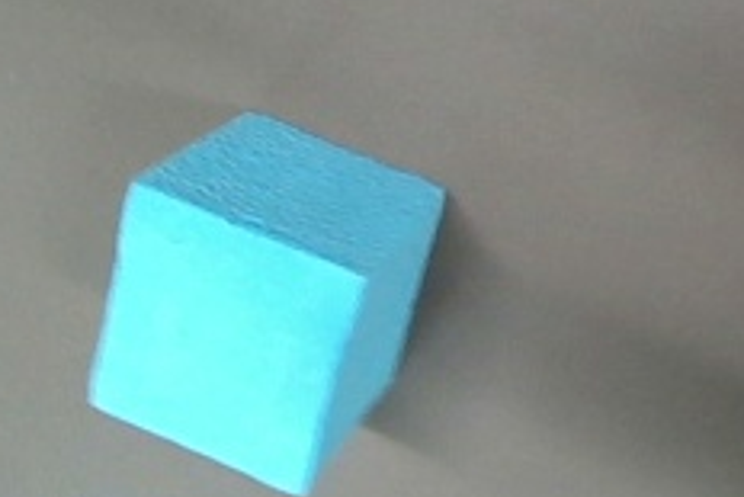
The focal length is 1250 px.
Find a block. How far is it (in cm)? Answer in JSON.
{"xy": [261, 303], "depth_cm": 28.6}
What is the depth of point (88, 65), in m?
0.35
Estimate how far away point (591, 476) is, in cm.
34.4
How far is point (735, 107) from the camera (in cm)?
30.9
